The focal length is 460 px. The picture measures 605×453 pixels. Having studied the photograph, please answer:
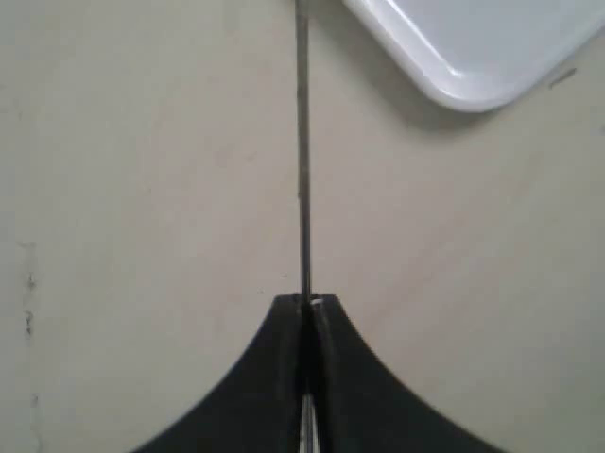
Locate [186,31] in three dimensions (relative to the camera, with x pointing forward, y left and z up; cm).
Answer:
(22.1, 5.4, 8.2)

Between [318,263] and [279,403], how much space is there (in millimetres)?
172

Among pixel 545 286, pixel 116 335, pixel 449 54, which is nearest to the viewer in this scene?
pixel 449 54

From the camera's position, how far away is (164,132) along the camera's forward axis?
23.2cm

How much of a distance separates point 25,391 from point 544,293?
292 mm

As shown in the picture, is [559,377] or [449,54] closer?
[449,54]

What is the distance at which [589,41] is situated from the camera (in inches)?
8.21

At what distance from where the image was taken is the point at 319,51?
8.61 inches

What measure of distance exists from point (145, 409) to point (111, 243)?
3.91 inches

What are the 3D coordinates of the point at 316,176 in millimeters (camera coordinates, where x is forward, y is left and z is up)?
(232, -8, 15)

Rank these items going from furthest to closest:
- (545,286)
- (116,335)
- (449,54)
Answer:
1. (116,335)
2. (545,286)
3. (449,54)

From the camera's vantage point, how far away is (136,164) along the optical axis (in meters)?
0.24

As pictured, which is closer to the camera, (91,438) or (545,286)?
(545,286)

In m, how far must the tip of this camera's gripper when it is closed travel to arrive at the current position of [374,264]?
0.13

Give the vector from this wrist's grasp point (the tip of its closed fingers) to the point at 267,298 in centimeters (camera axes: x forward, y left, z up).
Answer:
(12.9, 2.0, -1.8)

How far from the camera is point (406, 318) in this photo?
0.24m

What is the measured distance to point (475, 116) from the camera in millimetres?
220

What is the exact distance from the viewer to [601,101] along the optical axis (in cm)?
21.5

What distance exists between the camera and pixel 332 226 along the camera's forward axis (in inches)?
9.33

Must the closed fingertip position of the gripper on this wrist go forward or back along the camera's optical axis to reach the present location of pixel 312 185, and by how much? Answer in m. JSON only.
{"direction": "forward", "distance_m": 0.113}

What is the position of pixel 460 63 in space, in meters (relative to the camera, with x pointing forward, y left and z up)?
(0.214, -0.073, 0.065)

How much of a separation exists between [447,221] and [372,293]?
0.05 metres

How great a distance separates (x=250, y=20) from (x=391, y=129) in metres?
0.08

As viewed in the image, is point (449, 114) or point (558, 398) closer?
point (449, 114)

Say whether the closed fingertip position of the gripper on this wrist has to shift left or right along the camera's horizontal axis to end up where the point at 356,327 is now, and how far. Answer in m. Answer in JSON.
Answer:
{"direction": "right", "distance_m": 0.028}

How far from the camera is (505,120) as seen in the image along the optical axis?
220mm

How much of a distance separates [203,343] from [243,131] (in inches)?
4.68
